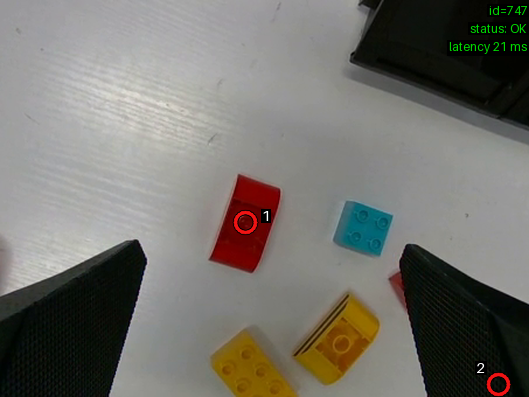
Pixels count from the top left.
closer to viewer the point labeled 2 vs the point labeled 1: The point labeled 2.
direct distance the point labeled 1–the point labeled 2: 23.3 cm.
